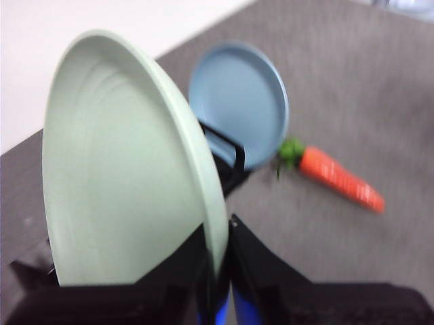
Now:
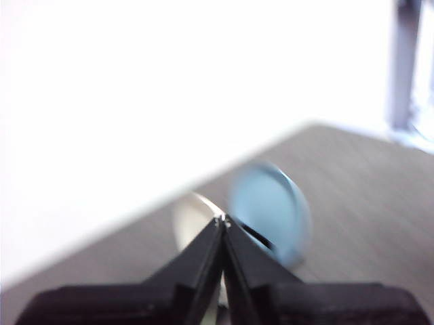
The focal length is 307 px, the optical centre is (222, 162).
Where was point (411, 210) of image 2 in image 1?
[408, 94]
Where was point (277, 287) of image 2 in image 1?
on the gripper
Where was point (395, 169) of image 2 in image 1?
[389, 41]
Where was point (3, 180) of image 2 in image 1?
out of view
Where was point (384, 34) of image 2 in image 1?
out of view
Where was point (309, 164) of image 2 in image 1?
[284, 38]
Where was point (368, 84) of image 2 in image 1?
out of view
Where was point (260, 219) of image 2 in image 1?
[228, 119]
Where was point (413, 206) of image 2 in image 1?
[410, 88]
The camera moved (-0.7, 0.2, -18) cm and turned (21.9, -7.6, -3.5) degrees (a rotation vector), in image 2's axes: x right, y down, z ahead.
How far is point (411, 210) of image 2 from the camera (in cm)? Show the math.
In image 1: (408, 94)
Lens distortion: small
Corrected for the turn = (408, 94) rotated by (-21.9, 7.6, 3.5) degrees = (469, 226)
Shift in x = 469 - 411 = 58 px
Pixels from centre = 469 - 222 = 247 px
Depth = (focal length * move right - pixels from centre * move ahead) / shift = (307 * (-0.7) - 247 * (-18)) / 58 = (-214.9 - (-4446)) / 58 = 4231.1 / 58 = 73.0 cm
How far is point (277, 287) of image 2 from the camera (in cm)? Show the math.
In image 1: it moves with the camera, so can't triangulate
Estimated depth ~ 5.7 cm
